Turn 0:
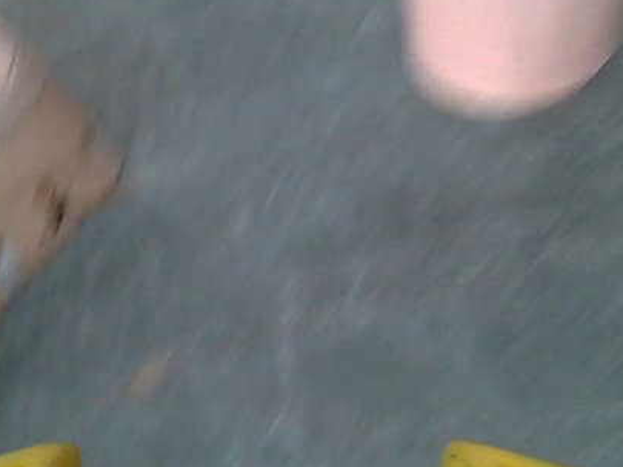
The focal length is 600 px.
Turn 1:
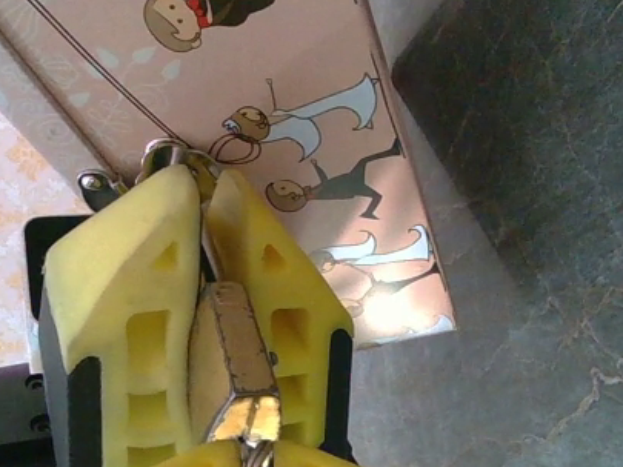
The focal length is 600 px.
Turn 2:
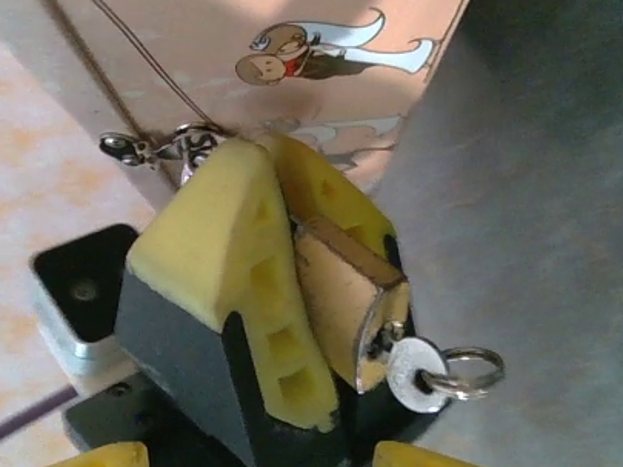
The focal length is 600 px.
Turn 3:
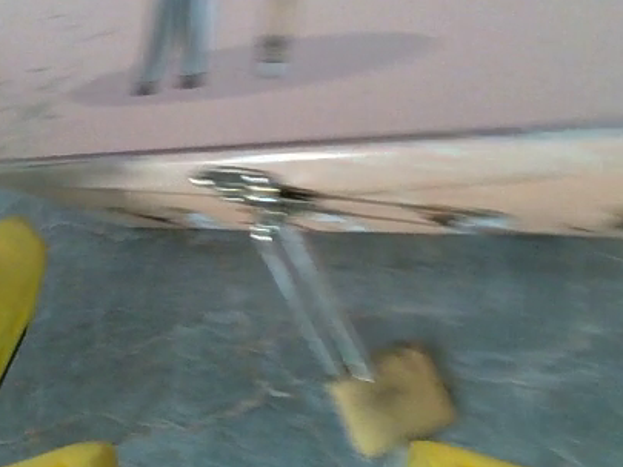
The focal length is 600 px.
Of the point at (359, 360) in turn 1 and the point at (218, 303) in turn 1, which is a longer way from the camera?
The point at (359, 360) in turn 1.
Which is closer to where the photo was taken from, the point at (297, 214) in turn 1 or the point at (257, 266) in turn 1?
The point at (257, 266) in turn 1.
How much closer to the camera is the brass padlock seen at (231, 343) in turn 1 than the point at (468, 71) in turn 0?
165 millimetres.
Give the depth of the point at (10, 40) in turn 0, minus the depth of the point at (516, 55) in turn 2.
45 millimetres.
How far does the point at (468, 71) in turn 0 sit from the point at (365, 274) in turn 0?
Roughly 97 millimetres.
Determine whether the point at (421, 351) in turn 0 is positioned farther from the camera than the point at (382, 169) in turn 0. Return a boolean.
False
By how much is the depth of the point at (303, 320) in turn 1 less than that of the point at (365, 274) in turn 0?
131 millimetres.
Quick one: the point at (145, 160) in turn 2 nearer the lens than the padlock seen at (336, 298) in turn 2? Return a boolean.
False
